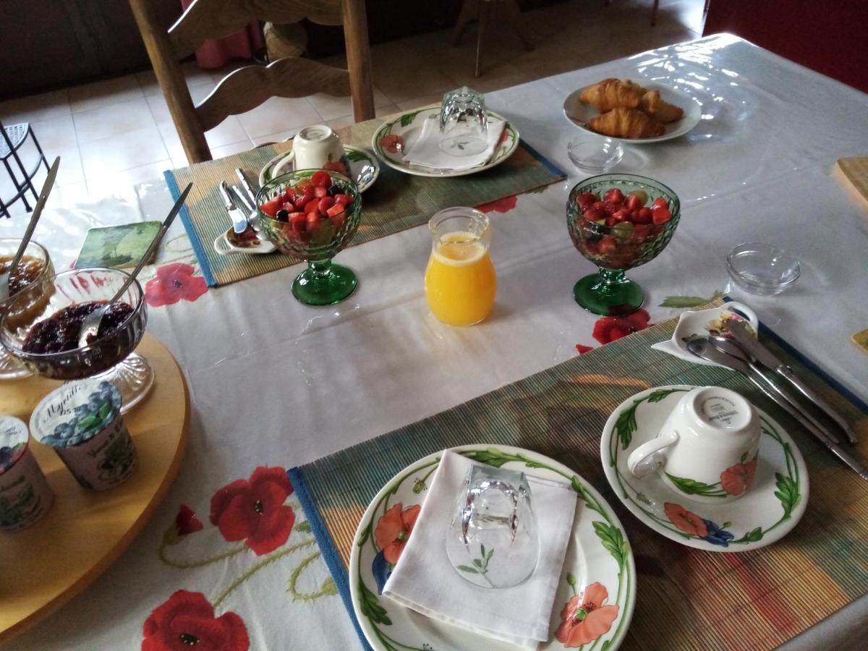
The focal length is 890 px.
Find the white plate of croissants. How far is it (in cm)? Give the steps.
Position in the image: (633, 111)
Endpoints: (563, 105), (700, 114)
Size in pixels = √((700 − 563)² + (114 − 105)²) = 137 px
Physical size ≈ 17.0 cm
Distance from the camera = focal length × physical size ÷ size in pixels = 890 × 17.0 ÷ 137 = 110.4 cm
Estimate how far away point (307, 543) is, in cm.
68.0
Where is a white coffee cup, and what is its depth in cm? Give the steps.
Position in the image: (704, 447)
Endpoints: (639, 477), (756, 416)
Size in pixels = √((756 − 639)² + (477 − 416)²) = 132 px
Physical size ≈ 9.8 cm
Distance from the camera = focal length × physical size ÷ size in pixels = 890 × 9.8 ÷ 132 = 66.1 cm
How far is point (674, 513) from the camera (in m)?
0.662
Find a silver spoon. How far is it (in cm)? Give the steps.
Position in the image: (100, 312)
Endpoints: (78, 346), (191, 183)
Size in pixels = √((191 − 78)² + (346 − 183)²) = 198 px
Physical size ≈ 16.6 cm
Distance from the camera = focal length × physical size ÷ size in pixels = 890 × 16.6 ÷ 198 = 74.6 cm
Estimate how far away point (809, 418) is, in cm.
72.5
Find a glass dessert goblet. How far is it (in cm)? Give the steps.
Position in the image: (619, 236)
Endpoints: (602, 312), (633, 175)
Size in pixels = √((633 − 602)² + (312 − 175)²) = 140 px
Physical size ≈ 13.1 cm
Distance from the camera = focal length × physical size ÷ size in pixels = 890 × 13.1 ÷ 140 = 83.3 cm
